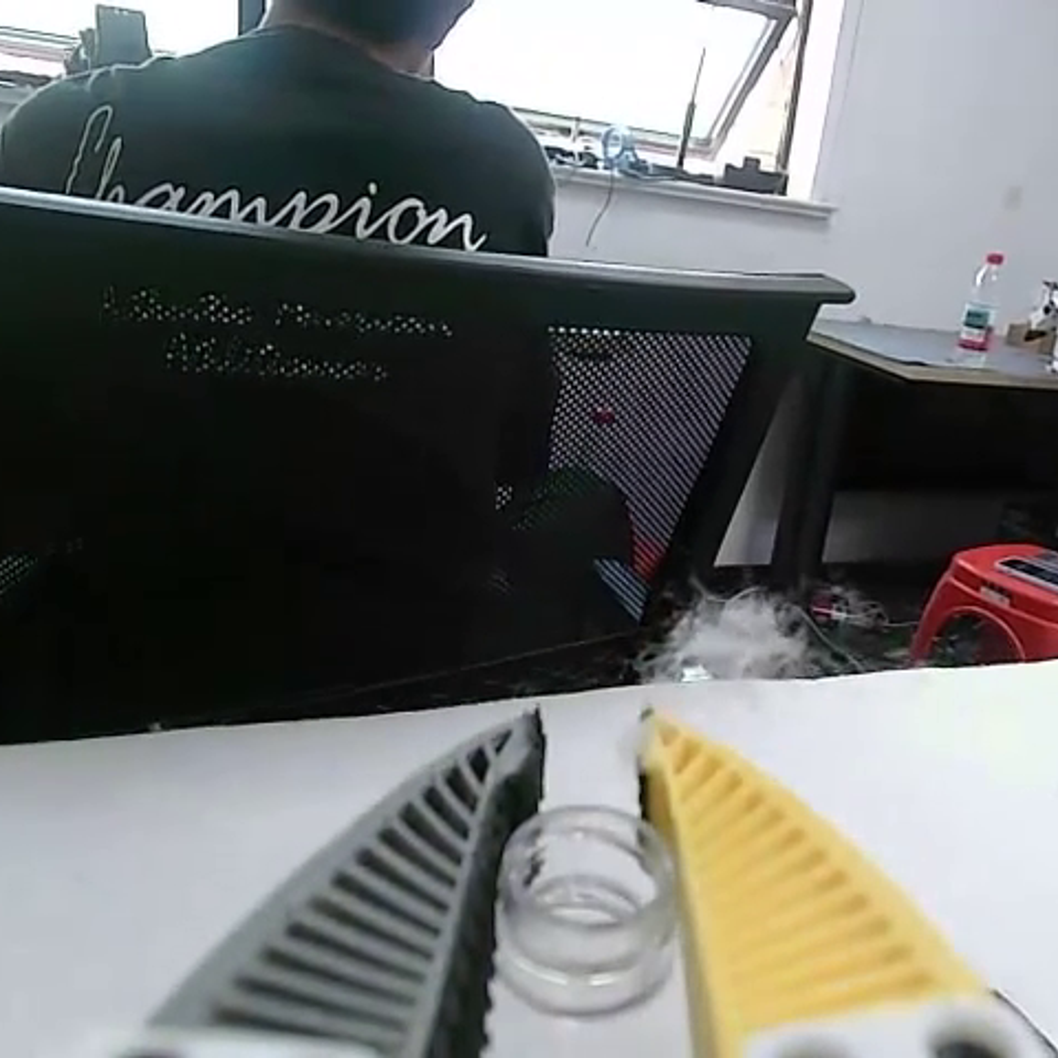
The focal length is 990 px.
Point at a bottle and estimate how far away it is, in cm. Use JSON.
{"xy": [977, 325], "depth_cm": 190.9}
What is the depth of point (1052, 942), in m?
0.325
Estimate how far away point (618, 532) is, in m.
0.599
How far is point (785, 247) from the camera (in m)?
2.181
